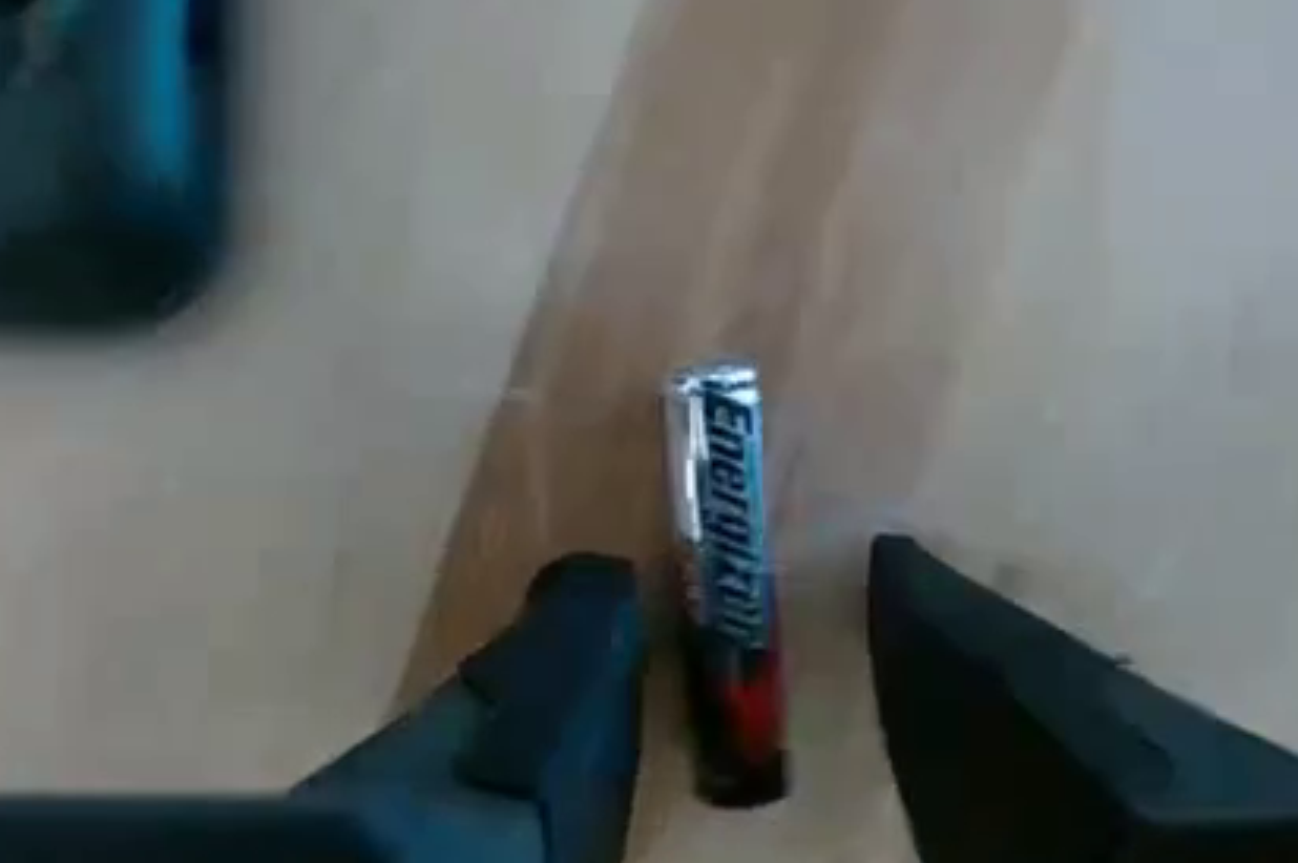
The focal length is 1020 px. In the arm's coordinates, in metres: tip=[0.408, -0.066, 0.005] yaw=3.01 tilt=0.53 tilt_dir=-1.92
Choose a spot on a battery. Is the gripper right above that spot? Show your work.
Battery: pixel (726, 584)
Going straight down, the gripper lands at: (764, 594)
Gap right in the image ≈ -0.007 m
Gap up in the image ≈ 0.001 m
Image right, in the arm's axes = (cos(yaw), sin(yaw)) = (cos(3.01), sin(3.01)) = (-0.991, 0.131)
Image up, in the arm's axes = (-sin(yaw), cos(yaw)) = (-0.131, -0.991)
Move = gap right × image right + gap up × image up = -0.007 × (-0.991, 0.131) + 0.001 × (-0.131, -0.991) = (0.007, -0.002) m
Goal = tip + move = (0.408, -0.066) + (0.007, -0.002) = (0.415, -0.068) m
Length of the move = √(0.007² + (-0.002)²) = 0.007 m
Lined up (within 0.02 m)? 0.007 < 0.02, so yes
